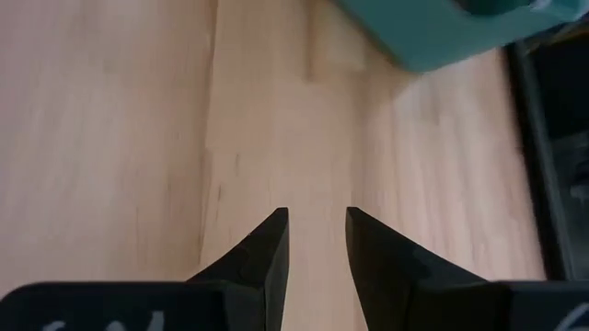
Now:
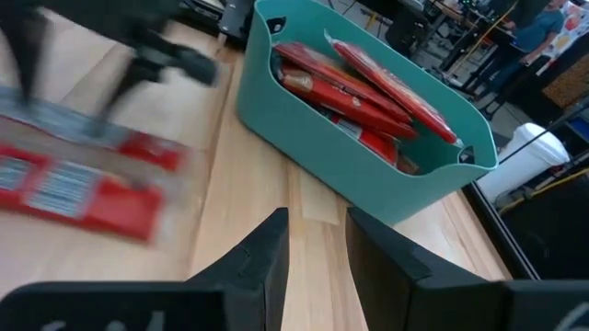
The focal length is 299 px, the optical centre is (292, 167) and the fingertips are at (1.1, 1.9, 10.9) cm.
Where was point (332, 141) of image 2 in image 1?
out of view
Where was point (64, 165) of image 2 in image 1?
out of view
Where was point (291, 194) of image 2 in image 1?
[314, 31]
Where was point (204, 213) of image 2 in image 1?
[215, 56]
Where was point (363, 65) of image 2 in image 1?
out of view
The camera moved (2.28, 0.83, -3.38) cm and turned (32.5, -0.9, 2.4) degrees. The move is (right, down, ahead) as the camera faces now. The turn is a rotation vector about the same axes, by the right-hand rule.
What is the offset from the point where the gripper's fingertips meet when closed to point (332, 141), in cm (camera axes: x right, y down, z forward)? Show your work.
In image 1: out of view, so can't triangulate
Depth by eye: about 28.7 cm
Right of the camera = (x - centre x) * depth / focal length = (332 - 292) * 28.7 / 299 = 3.8 cm
Down from the camera = (y - centre y) * depth / focal length = (141 - 167) * 28.7 / 299 = -2.5 cm
From the fingertips = (right, down, depth) - fingertips = (3.8, -2.5, 28.7) - (1.1, 1.9, 10.9) = (2.7, -4.4, 17.8) cm
Is that point where the fingertips would close? no
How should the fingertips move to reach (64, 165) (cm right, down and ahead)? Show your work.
In image 1: out of view, so can't triangulate
Depth by eye: about 20.6 cm
Right of the camera: about -15.9 cm
Down from the camera: about -0.1 cm
From the fingertips = (right, down, depth) - fingertips = (-15.9, -0.1, 20.6) - (1.1, 1.9, 10.9) = (-17.0, -2.0, 9.7) cm
Is that point where the fingertips would close? no
